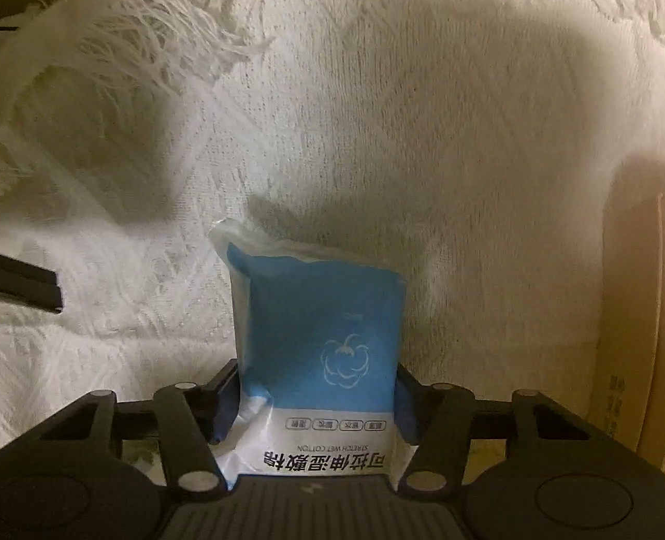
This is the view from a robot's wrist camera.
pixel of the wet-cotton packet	column 316, row 341
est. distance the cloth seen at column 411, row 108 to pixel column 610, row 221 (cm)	10
